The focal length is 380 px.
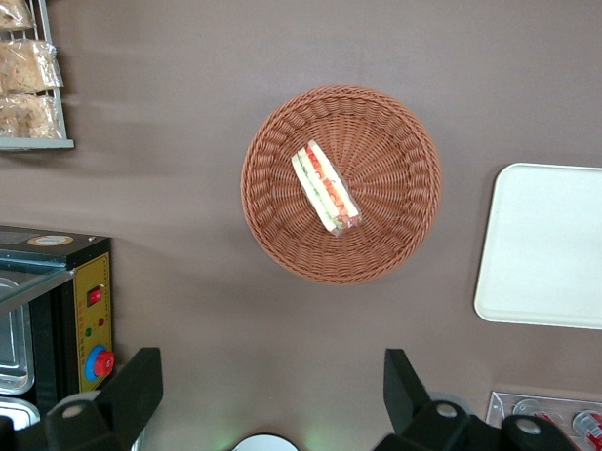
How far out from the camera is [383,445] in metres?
0.083

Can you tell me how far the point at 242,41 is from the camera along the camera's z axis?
57.5 cm

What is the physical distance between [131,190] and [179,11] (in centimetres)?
28.9

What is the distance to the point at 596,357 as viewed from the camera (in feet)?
2.108

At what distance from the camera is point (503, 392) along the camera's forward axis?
2.188 ft

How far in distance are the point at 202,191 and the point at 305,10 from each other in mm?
319

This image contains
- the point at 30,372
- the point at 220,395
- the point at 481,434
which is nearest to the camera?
the point at 481,434

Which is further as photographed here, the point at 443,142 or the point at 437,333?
the point at 437,333

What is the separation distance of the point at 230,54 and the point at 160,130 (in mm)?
163

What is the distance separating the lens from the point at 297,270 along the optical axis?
58.9cm

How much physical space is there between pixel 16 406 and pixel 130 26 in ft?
1.980

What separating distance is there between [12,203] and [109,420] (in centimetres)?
70.3

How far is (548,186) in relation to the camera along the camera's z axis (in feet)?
1.929

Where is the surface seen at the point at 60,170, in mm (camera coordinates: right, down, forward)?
(-402, -91, 634)

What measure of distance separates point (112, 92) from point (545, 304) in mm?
790

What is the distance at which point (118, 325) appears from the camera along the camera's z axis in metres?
0.687

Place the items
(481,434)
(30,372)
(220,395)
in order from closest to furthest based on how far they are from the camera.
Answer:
(481,434) < (30,372) < (220,395)

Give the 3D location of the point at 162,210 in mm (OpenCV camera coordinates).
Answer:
(-233, -24, 638)

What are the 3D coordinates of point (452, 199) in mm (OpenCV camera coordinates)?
(242, -42, 603)

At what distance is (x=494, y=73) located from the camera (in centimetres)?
56.1

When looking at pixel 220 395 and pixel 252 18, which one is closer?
pixel 252 18

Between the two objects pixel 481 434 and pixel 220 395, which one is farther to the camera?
pixel 220 395

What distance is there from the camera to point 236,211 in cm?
63.0
